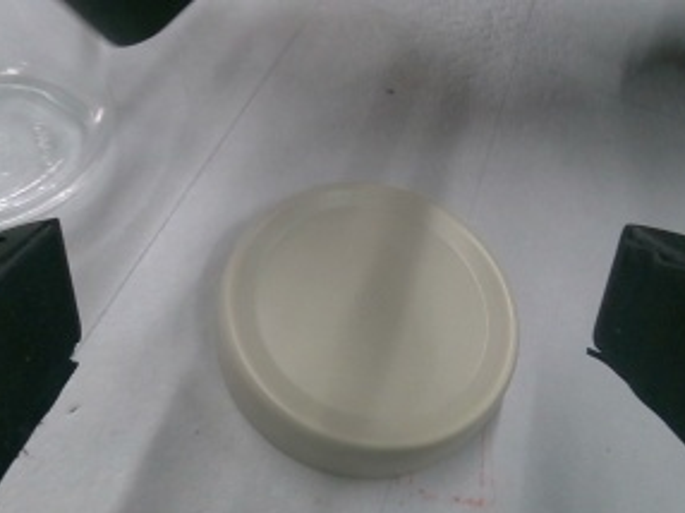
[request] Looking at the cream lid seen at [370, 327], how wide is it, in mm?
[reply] 81
